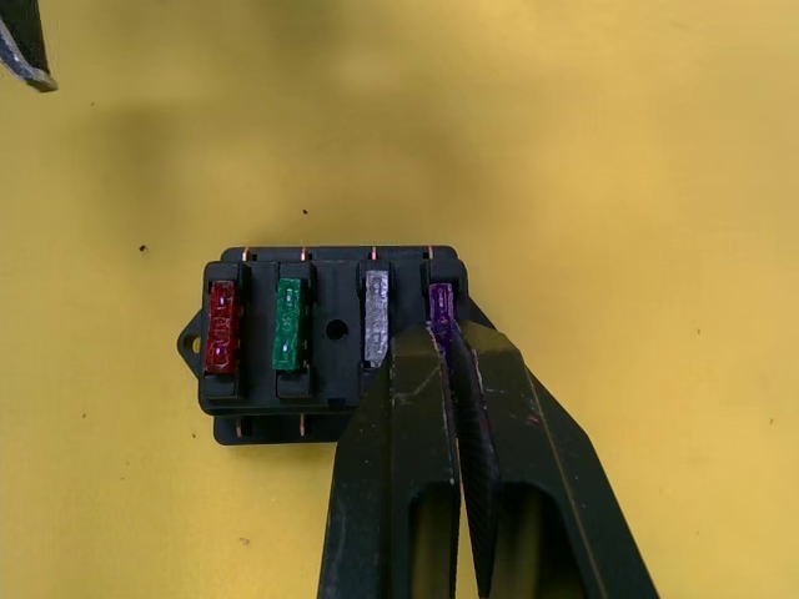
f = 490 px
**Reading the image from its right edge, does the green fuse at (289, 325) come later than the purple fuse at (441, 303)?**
yes

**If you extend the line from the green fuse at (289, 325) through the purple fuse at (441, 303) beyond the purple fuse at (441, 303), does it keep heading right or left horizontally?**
right

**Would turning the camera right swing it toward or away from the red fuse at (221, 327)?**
away from

